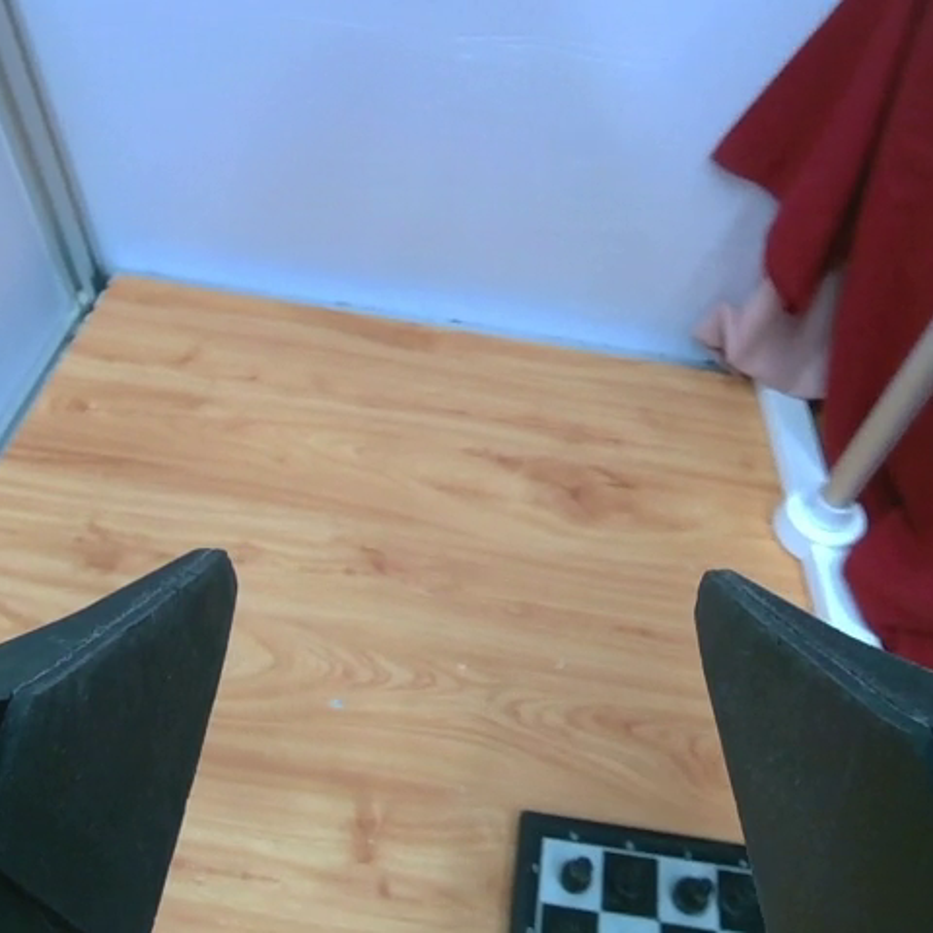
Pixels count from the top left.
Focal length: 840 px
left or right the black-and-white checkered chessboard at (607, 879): right
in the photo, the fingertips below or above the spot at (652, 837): above
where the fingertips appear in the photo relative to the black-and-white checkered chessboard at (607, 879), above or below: above
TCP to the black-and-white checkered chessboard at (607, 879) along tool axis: 4 centimetres
